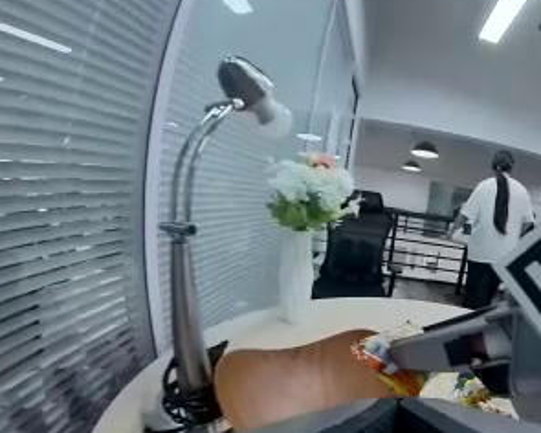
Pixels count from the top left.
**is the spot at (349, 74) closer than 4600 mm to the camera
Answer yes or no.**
yes

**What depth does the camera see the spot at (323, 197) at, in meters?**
0.484 m

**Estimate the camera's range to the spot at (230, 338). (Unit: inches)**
21.3 in

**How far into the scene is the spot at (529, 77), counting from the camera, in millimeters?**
2389 mm

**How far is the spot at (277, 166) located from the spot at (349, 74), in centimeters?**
249.8 cm

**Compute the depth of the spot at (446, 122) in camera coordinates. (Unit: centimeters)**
295.5 cm

